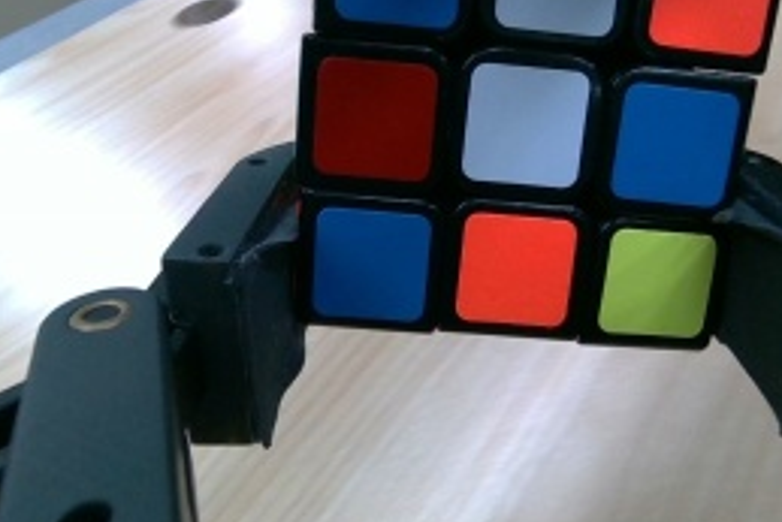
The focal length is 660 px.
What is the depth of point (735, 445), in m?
0.175
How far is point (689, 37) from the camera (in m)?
0.081
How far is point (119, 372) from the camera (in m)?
0.062
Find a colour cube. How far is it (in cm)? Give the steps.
Location: (532, 113)
Endpoints: (301, 91), (745, 141)
Size in the image = sqrt((745 - 301)**2 + (141 - 91)**2) = 447 px
True size ~ 5.7 cm
Depth = focal length * true size / size in the image = 660 * 5.7 / 447 = 8.4 cm
